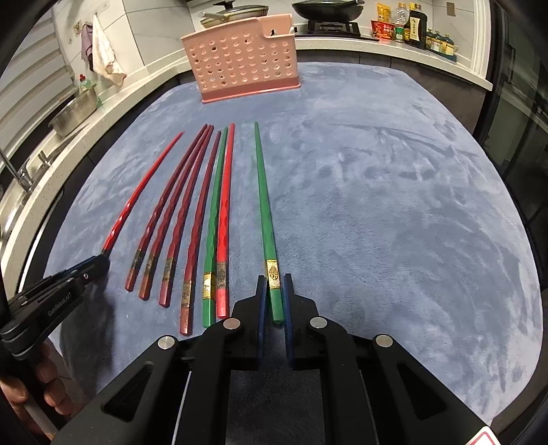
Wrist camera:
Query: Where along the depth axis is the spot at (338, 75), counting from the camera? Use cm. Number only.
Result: 34.0
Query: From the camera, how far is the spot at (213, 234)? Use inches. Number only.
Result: 6.4
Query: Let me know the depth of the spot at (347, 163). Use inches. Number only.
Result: 7.5
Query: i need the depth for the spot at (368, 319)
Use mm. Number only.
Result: 115
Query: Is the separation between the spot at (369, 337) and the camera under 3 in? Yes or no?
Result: No.
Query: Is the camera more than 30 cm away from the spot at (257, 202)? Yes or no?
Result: No.
